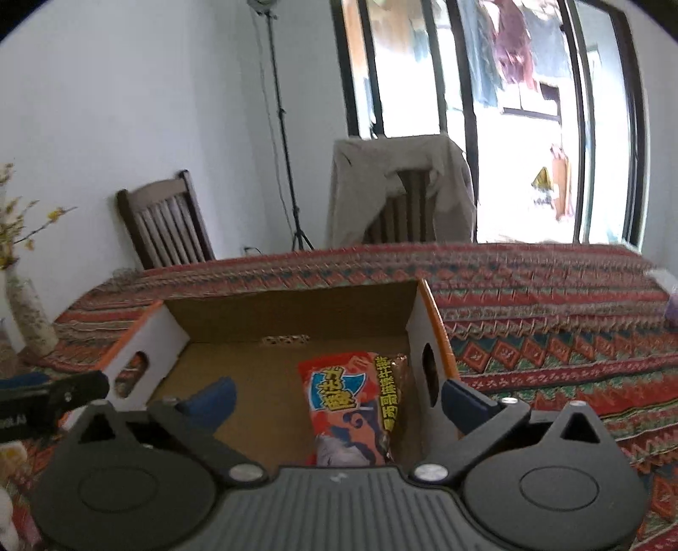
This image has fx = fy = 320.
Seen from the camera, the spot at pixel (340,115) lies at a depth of 5 feet.
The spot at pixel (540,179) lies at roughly 10 feet from the camera.
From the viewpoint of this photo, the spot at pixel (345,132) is 6 feet away.
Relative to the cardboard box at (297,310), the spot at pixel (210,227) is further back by 3 feet.
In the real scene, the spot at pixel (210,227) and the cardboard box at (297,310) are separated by 4 feet, point to point.
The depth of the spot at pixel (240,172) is 5 feet.
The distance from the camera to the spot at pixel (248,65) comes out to 5 feet.
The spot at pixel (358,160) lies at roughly 3 feet from the camera.
